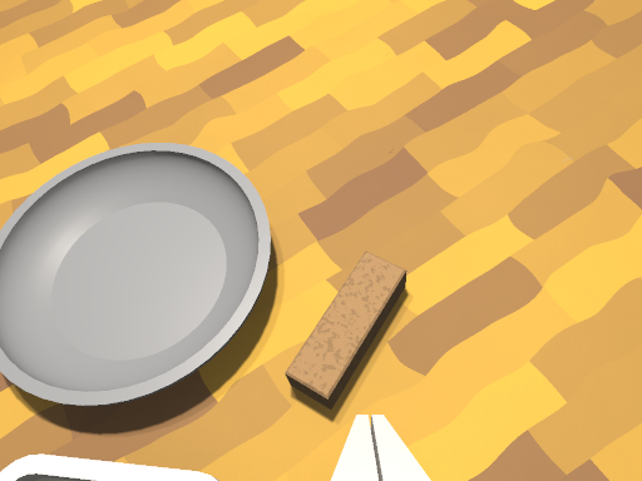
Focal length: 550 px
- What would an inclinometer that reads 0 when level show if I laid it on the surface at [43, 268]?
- 29 degrees.
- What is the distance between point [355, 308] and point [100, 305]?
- 102 millimetres.
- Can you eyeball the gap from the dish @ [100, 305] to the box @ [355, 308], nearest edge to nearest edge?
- 22 millimetres.
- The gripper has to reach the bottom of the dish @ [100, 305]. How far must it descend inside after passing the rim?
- 15 millimetres.
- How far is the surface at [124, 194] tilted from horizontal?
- 30 degrees.
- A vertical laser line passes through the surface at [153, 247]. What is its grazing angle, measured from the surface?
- 90 degrees.
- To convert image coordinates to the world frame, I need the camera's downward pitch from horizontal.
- 58 degrees.
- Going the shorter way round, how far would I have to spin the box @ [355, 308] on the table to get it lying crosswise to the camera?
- 58 degrees.
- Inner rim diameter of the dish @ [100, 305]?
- 104 millimetres.
